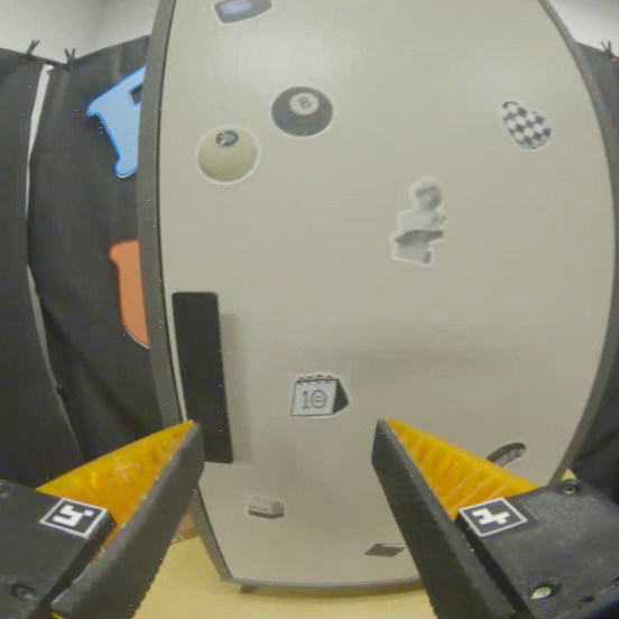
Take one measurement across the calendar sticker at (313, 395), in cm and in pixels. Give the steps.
Actual span ≈ 4.2 cm
Opposite edges: (290, 395), (347, 395)
Span in the image = 347 − 290 = 57 px
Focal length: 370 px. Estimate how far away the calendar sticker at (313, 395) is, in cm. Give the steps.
Distance from the camera = focal length × actual span / span in the image = 370 × 4.2 / 57 = 27.3 cm
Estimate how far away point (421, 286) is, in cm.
23.9
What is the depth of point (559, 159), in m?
0.20
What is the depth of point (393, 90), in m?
0.21
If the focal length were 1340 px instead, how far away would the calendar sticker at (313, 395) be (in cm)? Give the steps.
Distance from the camera = focal length × actual span / span in the image = 1340 × 4.2 / 57 = 98.7 cm
